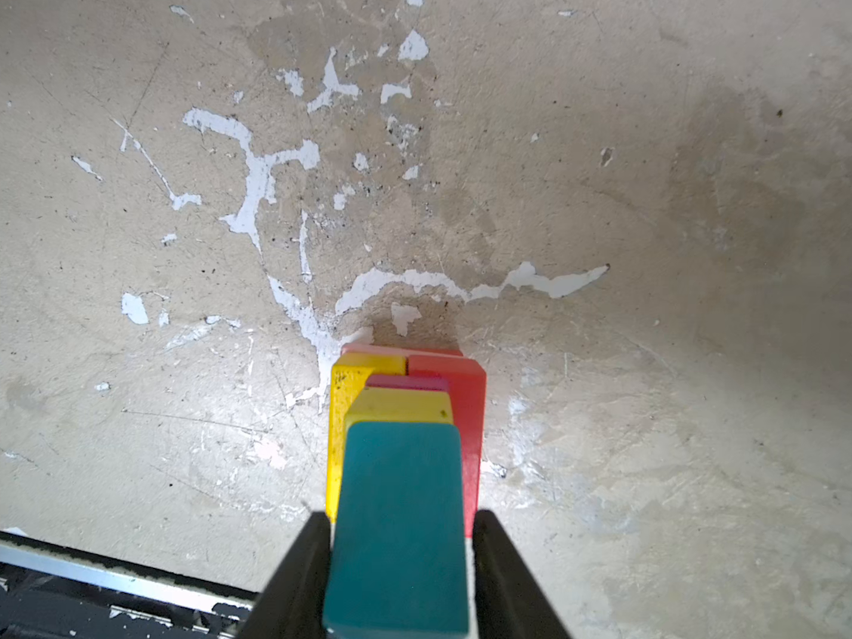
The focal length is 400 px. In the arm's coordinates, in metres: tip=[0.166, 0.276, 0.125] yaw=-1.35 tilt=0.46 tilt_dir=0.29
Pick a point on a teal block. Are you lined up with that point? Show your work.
Teal block: pixel (397, 527)
Going straight down, the gripper lands at: (394, 538)
Error right in the image ≈ 0.001 m
Error up in the image ≈ 0.004 m
Image right, in the arm's axes = (cos(yaw), sin(yaw)) = (cos(-1.35), sin(-1.35)) = (0.219, -0.976)
Image up, in the arm's axes = (-sin(yaw), cos(yaw)) = (0.976, 0.219)
Move = error right × image right + error up × image up = 0.001 × (0.219, -0.976) + 0.004 × (0.976, 0.219) = (0.004, 0.000) m
New position = tip + move = (0.166, 0.276) + (0.004, 0.000) = (0.170, 0.276) m
Distance to move = √(0.004² + 0.000²) = 0.004 m
Lined up (within 0.02 m)? 0.004 < 0.02, so yes
